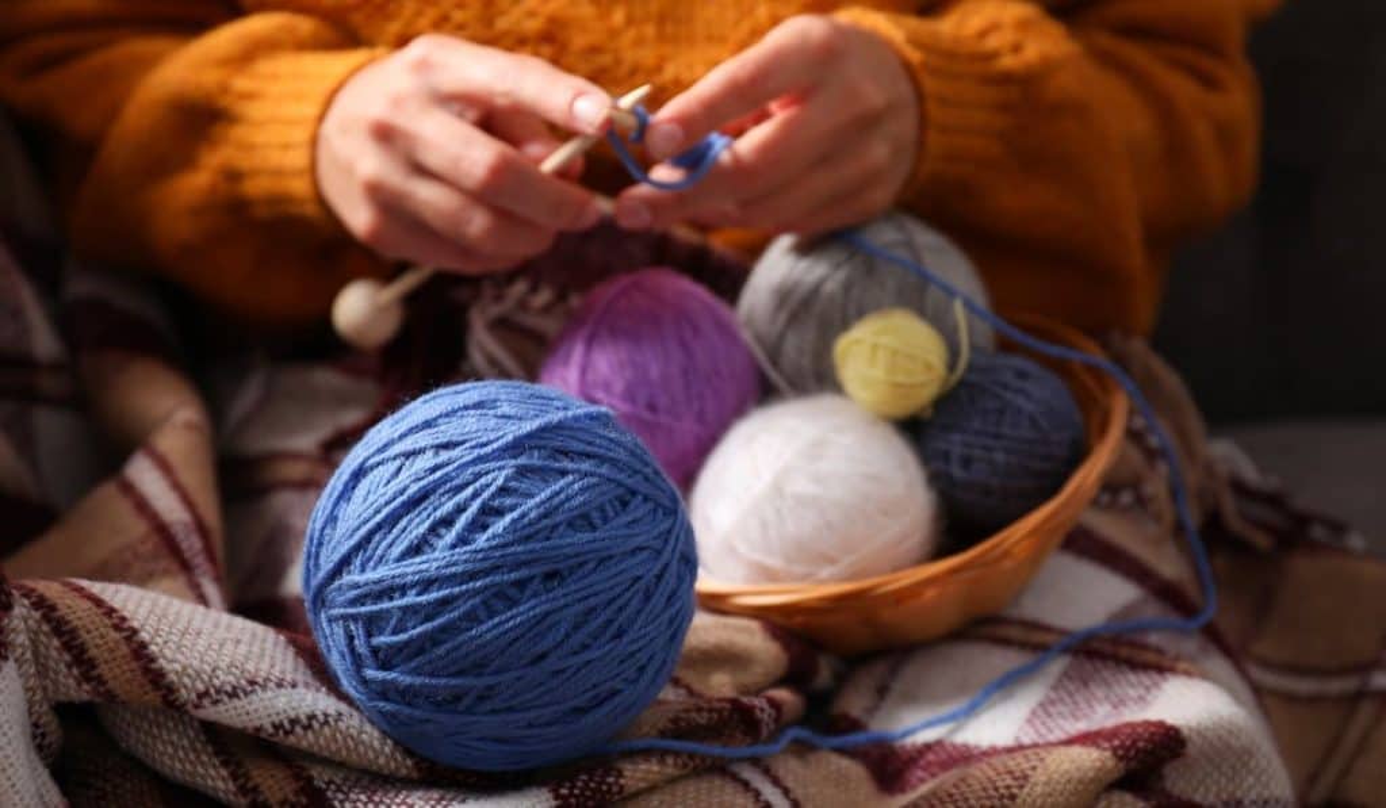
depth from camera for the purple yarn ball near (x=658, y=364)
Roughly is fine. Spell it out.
seven hundred sixty-four millimetres

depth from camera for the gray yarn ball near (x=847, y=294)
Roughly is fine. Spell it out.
seven hundred seventy-four millimetres

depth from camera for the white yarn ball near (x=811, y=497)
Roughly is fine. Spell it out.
seven hundred twenty-seven millimetres

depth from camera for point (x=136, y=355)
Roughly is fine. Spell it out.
eight hundred thirty-three millimetres

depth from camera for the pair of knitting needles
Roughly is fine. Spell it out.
seven hundred sixty-nine millimetres

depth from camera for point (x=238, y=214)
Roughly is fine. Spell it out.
eight hundred eighteen millimetres

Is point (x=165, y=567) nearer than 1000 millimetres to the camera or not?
yes

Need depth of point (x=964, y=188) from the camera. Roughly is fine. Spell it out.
eight hundred three millimetres

